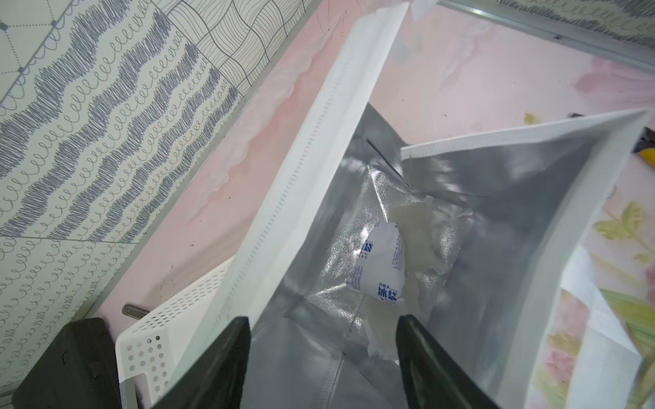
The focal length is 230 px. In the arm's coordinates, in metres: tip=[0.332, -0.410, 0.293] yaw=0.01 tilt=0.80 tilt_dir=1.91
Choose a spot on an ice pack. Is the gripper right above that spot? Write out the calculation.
Ice pack: pixel (384, 263)
Going straight down, the gripper lands at: (378, 288)
Error right in the image ≈ 0.010 m
Error up in the image ≈ 0.029 m
Image right, in the arm's axes = (cos(yaw), sin(yaw)) = (cos(0.01), sin(0.01)) = (1.000, 0.010)
Image up, in the arm's axes = (-sin(yaw), cos(yaw)) = (-0.010, 1.000)
Move = error right × image right + error up × image up = 0.010 × (1.000, 0.010) + 0.029 × (-0.010, 1.000) = (0.010, 0.029) m
Target = tip + move = (0.332, -0.410) + (0.010, 0.029) = (0.342, -0.381) m
Distance to move = √(0.010² + 0.029²) = 0.031 m
Lined up (within 0.02 m)? 0.031 ≥ 0.02, so no
